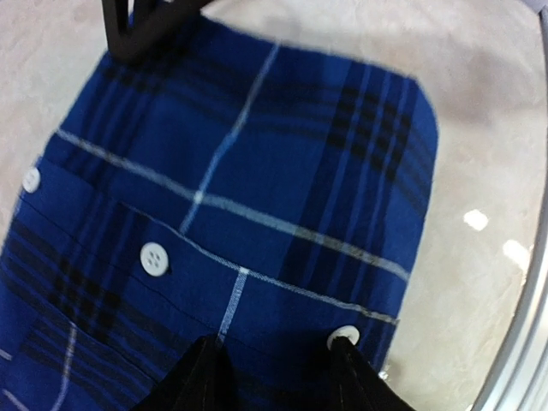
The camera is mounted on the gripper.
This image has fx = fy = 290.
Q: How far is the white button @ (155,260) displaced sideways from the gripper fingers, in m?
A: left by 0.04
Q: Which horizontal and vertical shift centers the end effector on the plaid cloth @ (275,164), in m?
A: right by 0.00, then up by 0.05
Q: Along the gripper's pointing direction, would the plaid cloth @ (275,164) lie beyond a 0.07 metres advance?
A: no
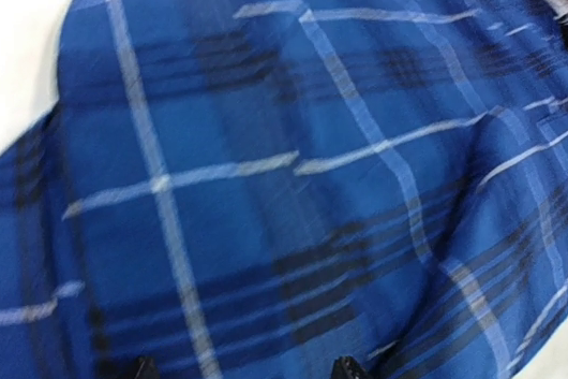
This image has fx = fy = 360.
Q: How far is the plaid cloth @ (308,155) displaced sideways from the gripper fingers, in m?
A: right by 0.03
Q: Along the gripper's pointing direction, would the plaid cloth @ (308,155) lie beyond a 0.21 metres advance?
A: no
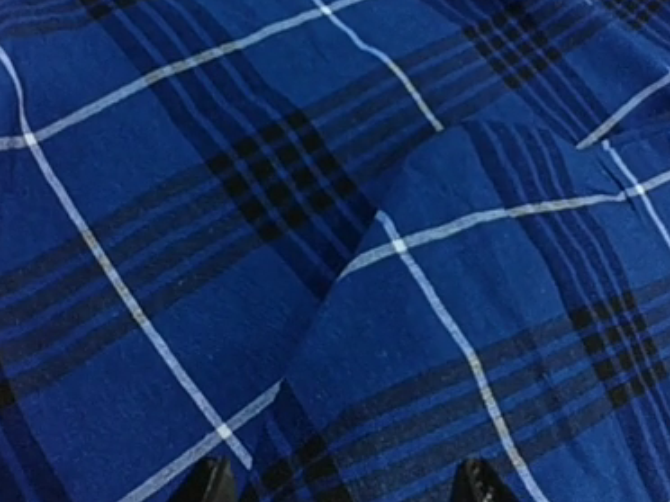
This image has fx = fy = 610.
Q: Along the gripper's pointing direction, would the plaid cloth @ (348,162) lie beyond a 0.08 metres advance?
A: yes
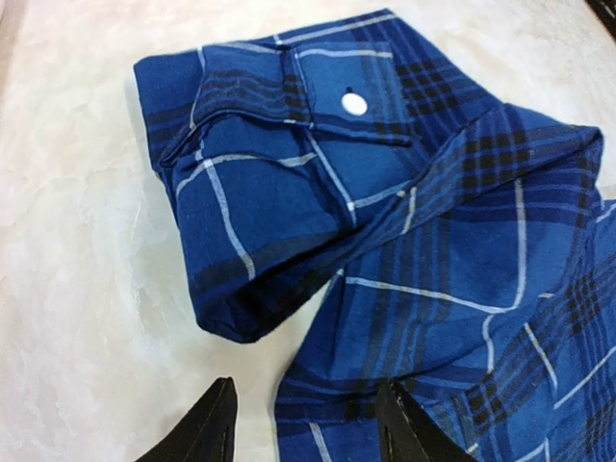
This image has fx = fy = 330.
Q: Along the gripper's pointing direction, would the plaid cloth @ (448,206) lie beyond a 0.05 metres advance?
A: yes
